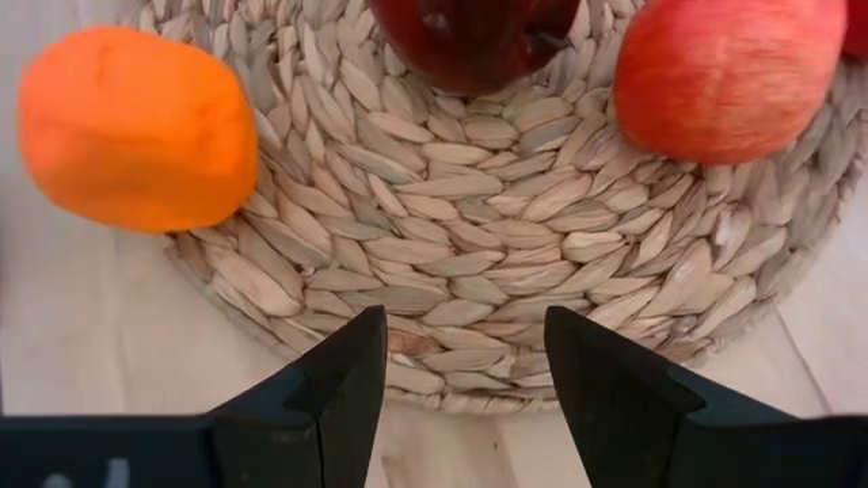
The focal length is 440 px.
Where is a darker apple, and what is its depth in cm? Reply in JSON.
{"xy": [475, 42], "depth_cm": 15.8}
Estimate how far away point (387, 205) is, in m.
0.195
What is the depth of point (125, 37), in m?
0.141
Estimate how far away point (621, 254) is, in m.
0.187
